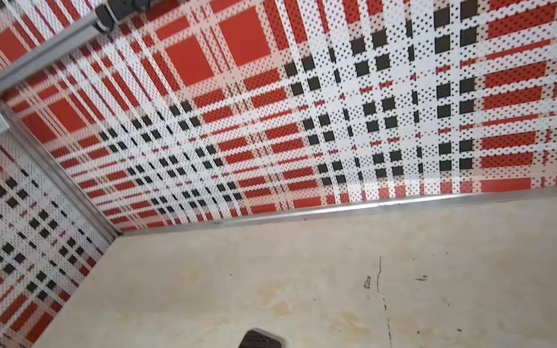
<question>Looking at this photo, would you say the point at (551, 35) is nearer to the camera than the point at (219, 75)? (yes/no)</question>
<answer>yes</answer>
<question>Looking at this photo, would you say the point at (308, 254) is nearer to the camera than the point at (189, 203)? (yes/no)</question>
<answer>yes</answer>
<question>Looking at this photo, would you say the point at (60, 345) is nearer to the camera than the point at (481, 252)? (yes/no)</question>
<answer>no</answer>
<question>What's the range from the camera to the point at (22, 51) in cm?</question>
<answer>59.9</answer>
<question>How far is the point at (308, 254) located from the point at (189, 203) in cm?</question>
<answer>38.2</answer>
